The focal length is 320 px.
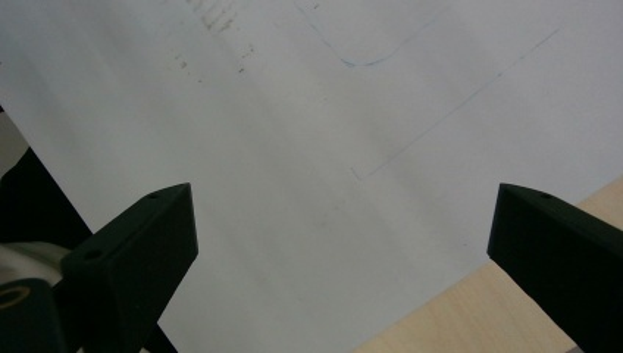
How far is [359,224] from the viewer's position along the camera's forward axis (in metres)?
0.300

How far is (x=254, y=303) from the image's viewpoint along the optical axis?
0.313 metres

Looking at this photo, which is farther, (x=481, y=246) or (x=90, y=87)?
(x=90, y=87)

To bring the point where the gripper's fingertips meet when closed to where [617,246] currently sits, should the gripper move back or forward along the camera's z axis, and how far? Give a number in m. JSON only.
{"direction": "back", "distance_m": 0.050}

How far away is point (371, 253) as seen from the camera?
299mm

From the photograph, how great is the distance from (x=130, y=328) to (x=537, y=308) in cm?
33.8

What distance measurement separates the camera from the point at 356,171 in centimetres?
29.9

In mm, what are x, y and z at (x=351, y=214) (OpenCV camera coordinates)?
(38, 35, 300)

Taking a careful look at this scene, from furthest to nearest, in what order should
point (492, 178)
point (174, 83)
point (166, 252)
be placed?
1. point (174, 83)
2. point (492, 178)
3. point (166, 252)

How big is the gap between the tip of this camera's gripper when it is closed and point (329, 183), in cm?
19.0

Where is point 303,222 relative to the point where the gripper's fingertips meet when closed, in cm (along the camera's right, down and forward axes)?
(-1.6, 3.8, 19.3)

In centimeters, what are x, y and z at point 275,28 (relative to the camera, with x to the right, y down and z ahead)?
(-3.4, -14.1, 30.4)

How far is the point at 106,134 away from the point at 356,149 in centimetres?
25.5

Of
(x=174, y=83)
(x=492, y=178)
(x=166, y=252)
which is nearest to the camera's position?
(x=166, y=252)

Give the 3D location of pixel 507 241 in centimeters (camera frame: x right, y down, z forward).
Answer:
(5.5, 1.8, 8.9)

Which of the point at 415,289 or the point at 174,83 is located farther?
the point at 174,83

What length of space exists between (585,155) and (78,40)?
497mm

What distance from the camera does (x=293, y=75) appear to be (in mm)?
303

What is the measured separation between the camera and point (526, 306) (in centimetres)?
28.5

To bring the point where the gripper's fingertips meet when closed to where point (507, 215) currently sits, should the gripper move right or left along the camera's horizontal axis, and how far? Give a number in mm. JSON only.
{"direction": "right", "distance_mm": 46}

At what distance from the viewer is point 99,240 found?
0.064m

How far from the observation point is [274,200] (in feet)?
1.011

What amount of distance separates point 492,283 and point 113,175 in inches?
15.05

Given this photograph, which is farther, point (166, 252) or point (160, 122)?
point (160, 122)

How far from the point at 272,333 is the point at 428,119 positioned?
0.251 meters

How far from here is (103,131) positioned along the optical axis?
1.071ft

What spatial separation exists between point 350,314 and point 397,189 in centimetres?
12.6
